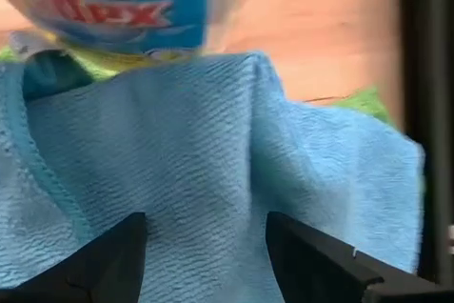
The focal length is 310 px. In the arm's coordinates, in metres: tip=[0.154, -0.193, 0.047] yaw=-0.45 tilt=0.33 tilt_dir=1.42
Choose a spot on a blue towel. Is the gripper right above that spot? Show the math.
Blue towel: at (186, 162)
Where the gripper would land: (212, 223)
Error right in the picture: about -0.008 m
Error up in the picture: about 0.022 m
Picture right, in the arm's axes = (cos(yaw), sin(yaw)) = (cos(-0.45), sin(-0.45)) = (0.900, -0.435)
Picture up, in the arm's axes = (-sin(yaw), cos(yaw)) = (0.435, 0.900)
Move = error right * picture right + error up * picture up = -0.008 * (0.900, -0.435) + 0.022 * (0.435, 0.900) = (0.002, 0.023) m
Target = tip + move = (0.154, -0.193) + (0.002, 0.023) = (0.156, -0.170) m
Length of the move = sqrt(0.002^2 + 0.023^2) = 0.023 m
Lined up (within 0.02 m)? 0.023 >= 0.02, so no
